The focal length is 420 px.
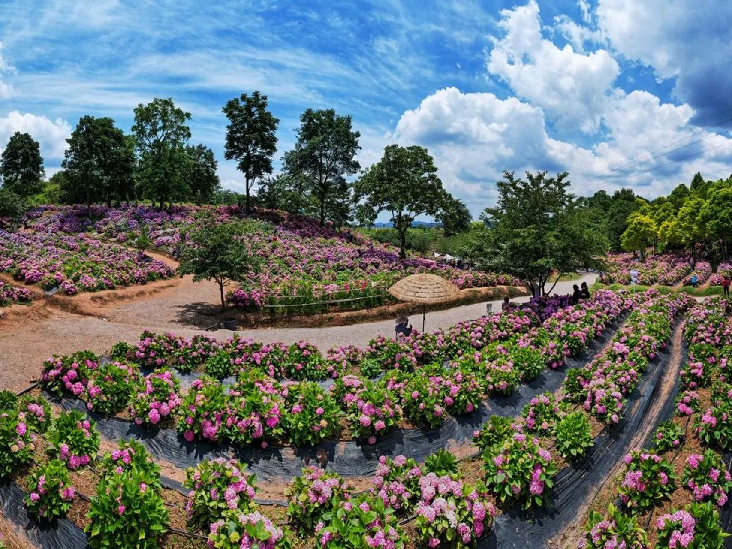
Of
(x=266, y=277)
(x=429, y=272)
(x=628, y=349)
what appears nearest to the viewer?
(x=628, y=349)

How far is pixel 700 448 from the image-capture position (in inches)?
320

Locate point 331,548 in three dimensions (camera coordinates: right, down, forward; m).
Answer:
(-0.43, 3.45, 5.32)

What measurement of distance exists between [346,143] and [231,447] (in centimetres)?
3692

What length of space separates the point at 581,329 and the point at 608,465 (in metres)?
6.96

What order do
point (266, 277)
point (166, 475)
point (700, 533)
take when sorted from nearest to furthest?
point (700, 533) < point (166, 475) < point (266, 277)

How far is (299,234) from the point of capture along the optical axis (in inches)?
1411

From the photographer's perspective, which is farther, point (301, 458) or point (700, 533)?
point (301, 458)

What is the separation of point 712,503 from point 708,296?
91.4 ft

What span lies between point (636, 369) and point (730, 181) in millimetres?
51758

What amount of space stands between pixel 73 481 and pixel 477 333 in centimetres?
1153

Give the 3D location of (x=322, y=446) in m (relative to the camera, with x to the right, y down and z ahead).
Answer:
(-0.86, 3.38, 8.32)

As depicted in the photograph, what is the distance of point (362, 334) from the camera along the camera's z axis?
17.9 m

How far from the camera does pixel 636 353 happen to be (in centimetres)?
1241

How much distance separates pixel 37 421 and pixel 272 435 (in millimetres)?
4388

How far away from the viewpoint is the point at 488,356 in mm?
11831

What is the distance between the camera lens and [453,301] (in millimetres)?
24508

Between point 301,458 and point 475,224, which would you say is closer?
point 301,458

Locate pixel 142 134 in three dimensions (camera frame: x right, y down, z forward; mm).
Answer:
(-20209, -12711, 38248)

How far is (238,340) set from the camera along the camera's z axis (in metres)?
12.4

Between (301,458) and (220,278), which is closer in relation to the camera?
(301,458)

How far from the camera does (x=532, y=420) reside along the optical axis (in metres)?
8.65

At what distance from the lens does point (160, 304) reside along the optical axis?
68.6 feet
